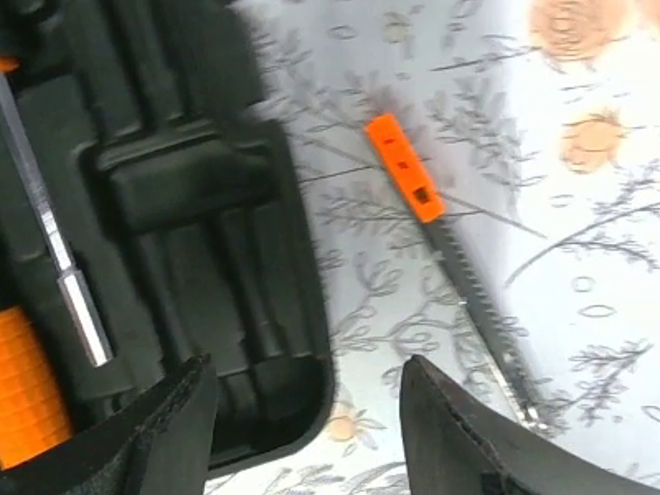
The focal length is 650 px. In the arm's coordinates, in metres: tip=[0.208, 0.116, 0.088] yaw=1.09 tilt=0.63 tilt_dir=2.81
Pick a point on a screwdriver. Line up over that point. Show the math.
Screwdriver: at (12, 122)
Going straight down, the gripper lands at: (328, 306)
Offset right in the picture: about -0.102 m
Offset up in the picture: about 0.056 m
Picture right, in the arm's axes = (cos(yaw), sin(yaw)) = (cos(1.09), sin(1.09)) = (0.462, 0.887)
Picture up, in the arm's axes = (-sin(yaw), cos(yaw)) = (-0.887, 0.462)
Move = offset right * picture right + offset up * picture up = -0.102 * (0.462, 0.887) + 0.056 * (-0.887, 0.462) = (-0.097, -0.065) m
New position = tip + move = (0.208, 0.116) + (-0.097, -0.065) = (0.111, 0.051) m
Length of the move = sqrt((-0.097)^2 + (-0.065)^2) = 0.117 m
Lined up to begin with (within 0.02 m)? 0.117 >= 0.02, so no
